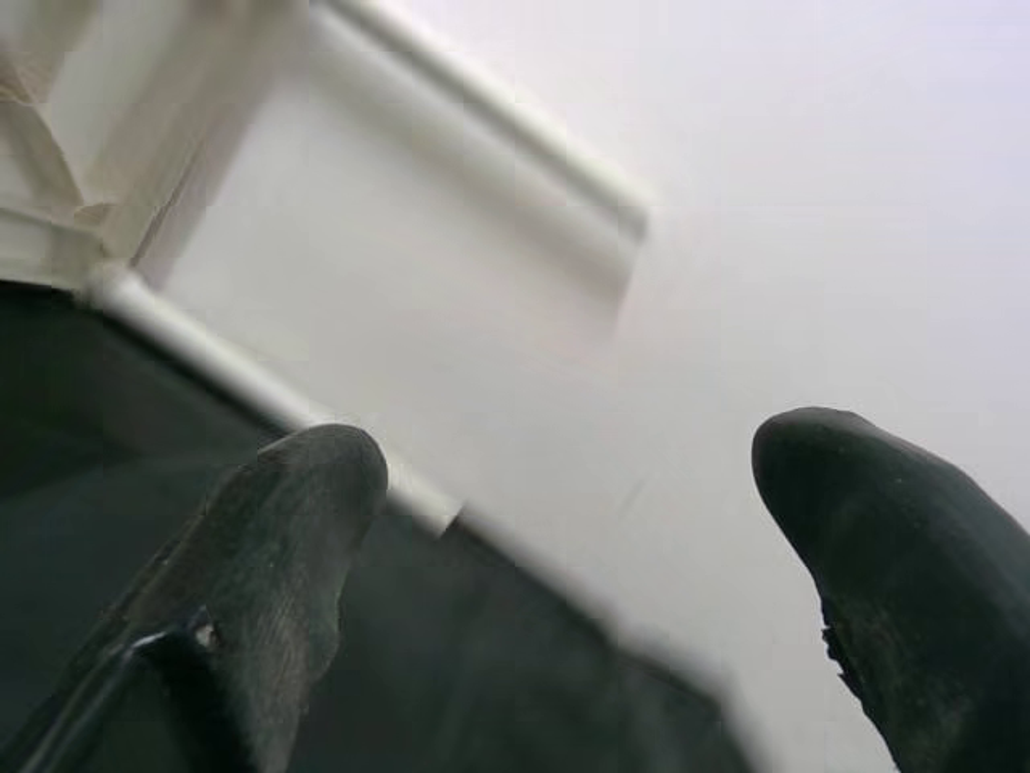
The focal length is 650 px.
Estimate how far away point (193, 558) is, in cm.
6.2
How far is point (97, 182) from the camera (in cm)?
47.9
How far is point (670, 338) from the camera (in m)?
0.62
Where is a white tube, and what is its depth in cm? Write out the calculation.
Pixel: (395, 33)
Edges: (483, 121), (506, 90)
Size in the image = √((506 - 483)² + (121 - 90)²) = 39 px
Real size ≈ 3.3 cm
Distance = focal length × real size / size in the image = 650 × 3.3 / 39 = 55.0 cm
